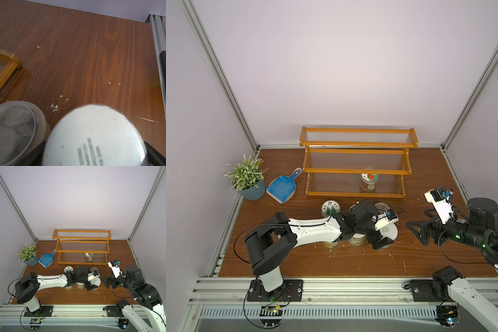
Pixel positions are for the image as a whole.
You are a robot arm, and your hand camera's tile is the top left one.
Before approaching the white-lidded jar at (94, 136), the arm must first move 0.1 cm to the right and 2.1 cm up.
